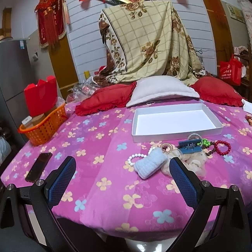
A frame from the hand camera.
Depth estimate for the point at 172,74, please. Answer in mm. 1097 millimeters
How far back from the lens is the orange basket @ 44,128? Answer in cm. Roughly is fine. 49 centimeters
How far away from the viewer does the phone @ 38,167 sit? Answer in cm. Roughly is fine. 35 centimeters
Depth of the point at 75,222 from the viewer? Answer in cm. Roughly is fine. 19 centimeters
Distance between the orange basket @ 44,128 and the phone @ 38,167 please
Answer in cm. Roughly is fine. 21 centimeters
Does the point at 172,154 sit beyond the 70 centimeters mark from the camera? no
